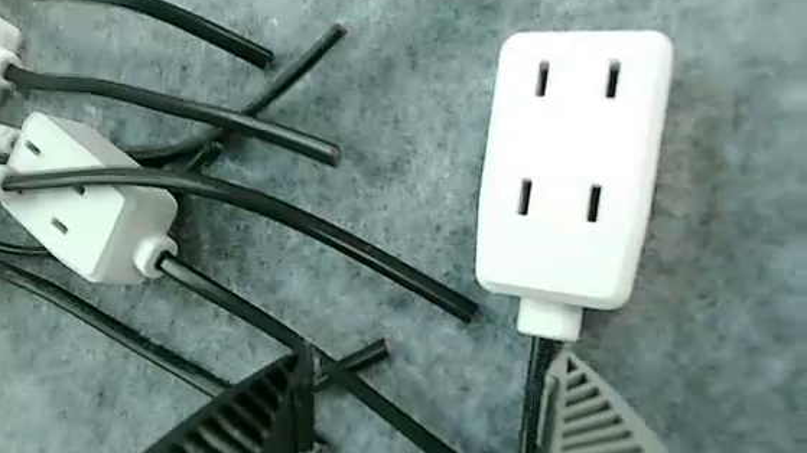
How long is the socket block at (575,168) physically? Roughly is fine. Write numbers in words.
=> Two inches
